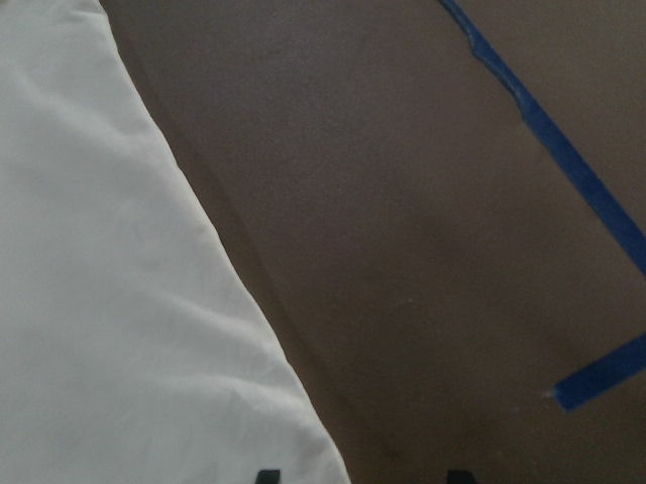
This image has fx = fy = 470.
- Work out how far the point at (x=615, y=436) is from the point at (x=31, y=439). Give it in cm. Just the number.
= 21.7
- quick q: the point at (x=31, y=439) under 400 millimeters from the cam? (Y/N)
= Y.
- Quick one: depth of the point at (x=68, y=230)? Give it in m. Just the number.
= 0.206
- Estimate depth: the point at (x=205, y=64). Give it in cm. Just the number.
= 23.2
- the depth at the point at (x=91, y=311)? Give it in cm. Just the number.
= 19.4
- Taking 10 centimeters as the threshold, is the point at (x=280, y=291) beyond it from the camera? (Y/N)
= Y.
